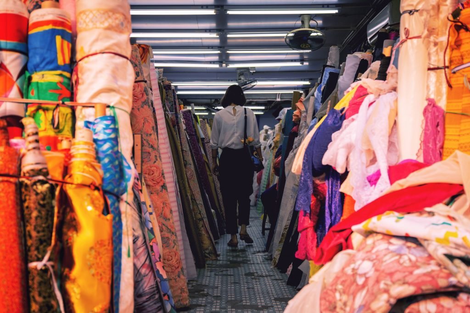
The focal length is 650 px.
Checking: how far is the red fabric at (x=382, y=206) from my camera right now in metres? Number only. 3.19
What is the distance between the camera and the spot at pixel (x=9, y=111) in metres? Number only. 3.25
Tell me how far into the scene the spot at pixel (x=367, y=130) sits, measured from the camera. I need it in metres. Number only. 3.58
Need depth of the spot at pixel (x=122, y=69) from the camera. I need it in metres. Number only. 3.34
